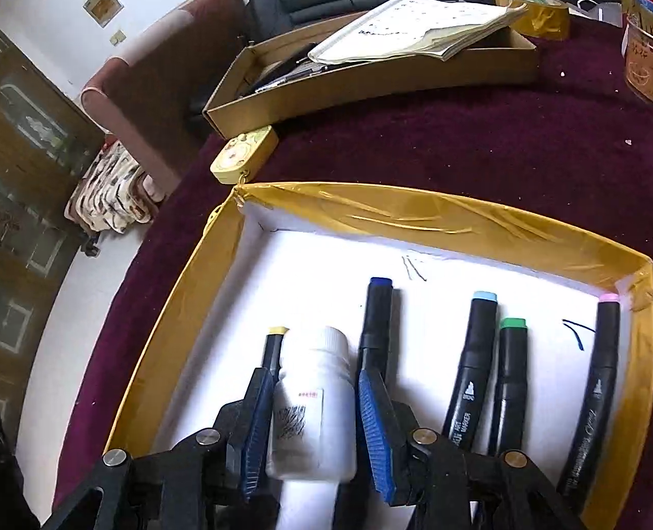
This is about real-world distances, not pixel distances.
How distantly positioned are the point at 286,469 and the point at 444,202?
0.410 ft

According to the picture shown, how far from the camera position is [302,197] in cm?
17.2

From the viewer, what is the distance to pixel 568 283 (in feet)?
0.403

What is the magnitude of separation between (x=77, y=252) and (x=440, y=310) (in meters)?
2.978

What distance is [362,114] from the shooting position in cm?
25.0

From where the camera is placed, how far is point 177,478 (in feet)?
0.182

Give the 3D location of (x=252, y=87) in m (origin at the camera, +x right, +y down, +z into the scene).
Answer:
(-0.077, -0.196, 0.300)

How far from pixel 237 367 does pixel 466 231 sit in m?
0.142

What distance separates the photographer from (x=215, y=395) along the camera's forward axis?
0.165 metres

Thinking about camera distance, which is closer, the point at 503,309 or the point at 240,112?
the point at 503,309

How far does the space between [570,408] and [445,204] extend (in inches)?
4.31

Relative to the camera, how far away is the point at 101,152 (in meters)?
1.845

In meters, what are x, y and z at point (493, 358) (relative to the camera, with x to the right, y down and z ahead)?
(0.076, 0.040, 0.123)

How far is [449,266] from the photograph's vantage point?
0.152 metres

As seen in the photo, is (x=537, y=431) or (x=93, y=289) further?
(x=93, y=289)

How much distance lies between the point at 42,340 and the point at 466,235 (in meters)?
2.991

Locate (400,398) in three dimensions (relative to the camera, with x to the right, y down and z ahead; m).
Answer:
(0.034, 0.059, 0.129)

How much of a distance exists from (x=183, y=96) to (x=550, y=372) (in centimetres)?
136.4

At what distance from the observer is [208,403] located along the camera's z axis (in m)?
0.164

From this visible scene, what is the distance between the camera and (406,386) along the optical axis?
0.431 ft

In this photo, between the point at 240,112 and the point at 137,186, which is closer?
the point at 240,112

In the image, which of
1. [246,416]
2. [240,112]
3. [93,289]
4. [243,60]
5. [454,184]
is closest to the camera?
[246,416]

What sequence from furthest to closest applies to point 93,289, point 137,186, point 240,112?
point 93,289, point 137,186, point 240,112
